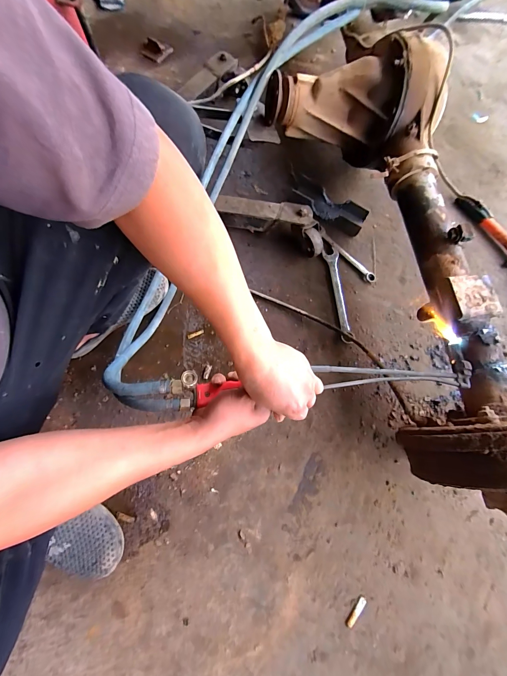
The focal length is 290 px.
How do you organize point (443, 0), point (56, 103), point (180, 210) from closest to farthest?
point (56, 103), point (180, 210), point (443, 0)

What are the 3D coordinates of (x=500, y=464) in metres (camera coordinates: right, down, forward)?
(0.312, 0.160, 0.372)

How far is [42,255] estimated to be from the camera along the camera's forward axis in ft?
1.005

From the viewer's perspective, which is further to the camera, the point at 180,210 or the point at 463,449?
the point at 463,449

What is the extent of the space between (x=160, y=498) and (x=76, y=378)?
30.4 cm

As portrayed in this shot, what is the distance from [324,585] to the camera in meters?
0.542

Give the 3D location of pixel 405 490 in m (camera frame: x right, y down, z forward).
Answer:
(0.309, 0.311, 0.597)

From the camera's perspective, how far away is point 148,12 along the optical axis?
0.984m

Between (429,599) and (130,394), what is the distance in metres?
0.646

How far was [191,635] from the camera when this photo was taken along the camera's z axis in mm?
503

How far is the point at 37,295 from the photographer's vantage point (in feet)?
1.037

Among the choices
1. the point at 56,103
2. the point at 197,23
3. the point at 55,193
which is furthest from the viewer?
the point at 197,23

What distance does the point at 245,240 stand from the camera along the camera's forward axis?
74.9 centimetres

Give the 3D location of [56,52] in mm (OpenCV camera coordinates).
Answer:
(-112, -162, 167)

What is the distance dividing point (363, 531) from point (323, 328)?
0.417 meters

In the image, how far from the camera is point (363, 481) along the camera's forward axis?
0.594 m

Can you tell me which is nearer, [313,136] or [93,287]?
[93,287]

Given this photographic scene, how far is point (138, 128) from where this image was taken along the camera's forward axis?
21.6 centimetres

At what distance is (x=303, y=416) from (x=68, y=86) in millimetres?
374

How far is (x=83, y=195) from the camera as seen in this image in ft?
0.696

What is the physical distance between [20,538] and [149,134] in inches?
15.12

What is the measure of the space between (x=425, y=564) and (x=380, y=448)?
212 mm

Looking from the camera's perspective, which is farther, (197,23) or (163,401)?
(197,23)
